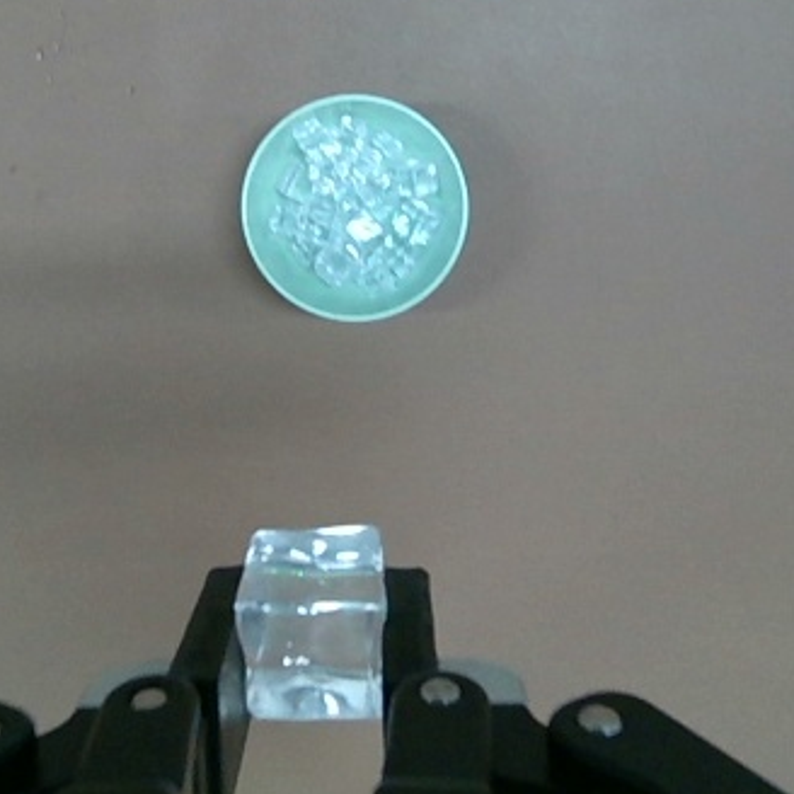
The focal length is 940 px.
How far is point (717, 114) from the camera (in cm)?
59.5
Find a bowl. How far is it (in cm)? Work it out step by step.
Pixel: (354, 206)
Endpoints: (243, 208), (468, 208)
Size in the image = 468 − 243 = 225 px
Real size ≈ 13.5 cm
Depth = focal length × real size / size in the image = 940 × 13.5 / 225 = 56.4 cm
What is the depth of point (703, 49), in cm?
58.8
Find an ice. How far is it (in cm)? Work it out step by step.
Pixel: (311, 606)
Endpoints: (311, 531), (311, 720)
Size in the image = 720 − 531 = 189 px
Real size ≈ 2.9 cm
Depth = focal length × real size / size in the image = 940 × 2.9 / 189 = 14.4 cm
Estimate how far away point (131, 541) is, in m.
0.646
